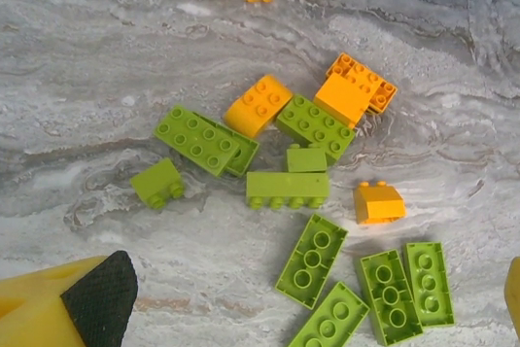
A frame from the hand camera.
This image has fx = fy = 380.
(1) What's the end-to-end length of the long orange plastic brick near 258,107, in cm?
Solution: 5.8 cm
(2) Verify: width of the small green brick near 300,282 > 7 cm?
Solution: no
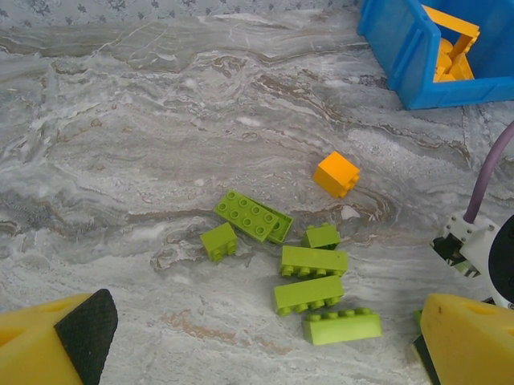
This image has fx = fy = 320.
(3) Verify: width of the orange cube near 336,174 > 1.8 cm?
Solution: yes
